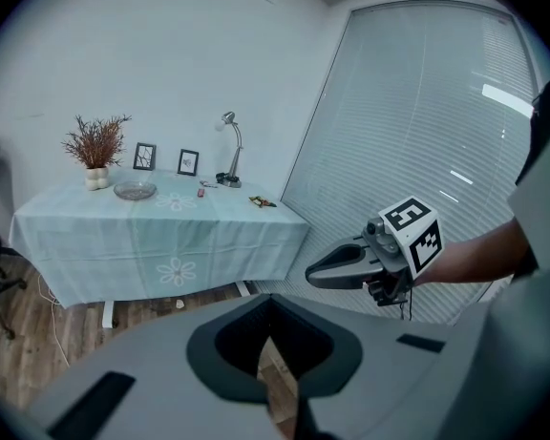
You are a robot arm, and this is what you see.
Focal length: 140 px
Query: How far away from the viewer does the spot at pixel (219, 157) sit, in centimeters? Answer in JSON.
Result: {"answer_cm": 90.1}
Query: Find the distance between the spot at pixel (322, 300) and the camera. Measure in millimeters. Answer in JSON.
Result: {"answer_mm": 704}
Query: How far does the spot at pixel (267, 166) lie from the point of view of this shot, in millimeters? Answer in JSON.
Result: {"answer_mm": 1071}
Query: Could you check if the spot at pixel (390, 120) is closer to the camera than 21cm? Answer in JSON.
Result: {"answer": false}
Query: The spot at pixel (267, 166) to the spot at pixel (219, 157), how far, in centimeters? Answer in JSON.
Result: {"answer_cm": 36.4}
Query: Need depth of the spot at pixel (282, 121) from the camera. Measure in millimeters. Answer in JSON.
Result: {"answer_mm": 963}
